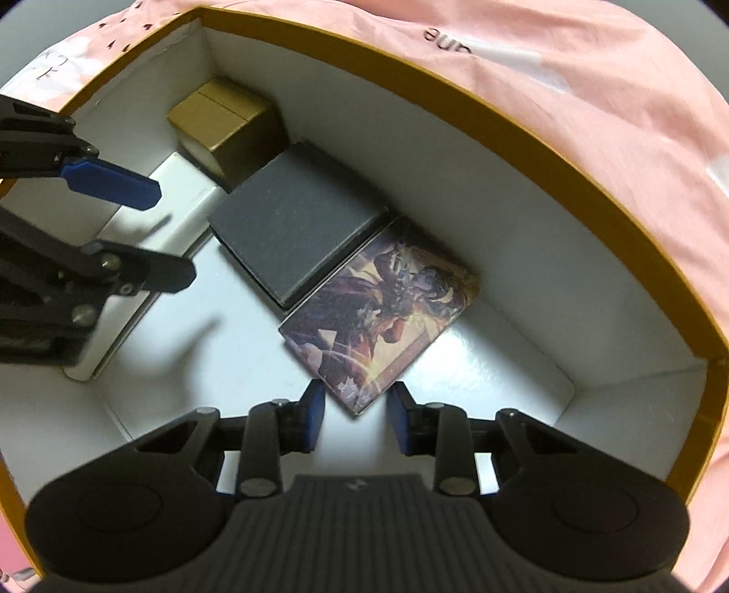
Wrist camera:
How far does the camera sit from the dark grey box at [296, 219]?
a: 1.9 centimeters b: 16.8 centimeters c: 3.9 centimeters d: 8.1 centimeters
b: 16.8 centimeters
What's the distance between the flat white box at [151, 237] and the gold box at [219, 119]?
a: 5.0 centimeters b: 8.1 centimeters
b: 8.1 centimeters
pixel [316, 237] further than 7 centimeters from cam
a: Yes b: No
a: Yes
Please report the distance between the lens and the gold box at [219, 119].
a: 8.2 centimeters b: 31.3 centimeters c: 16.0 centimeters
c: 16.0 centimeters
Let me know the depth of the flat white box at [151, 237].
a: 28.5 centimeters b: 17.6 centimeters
b: 17.6 centimeters
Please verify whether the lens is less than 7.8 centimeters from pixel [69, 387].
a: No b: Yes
a: No
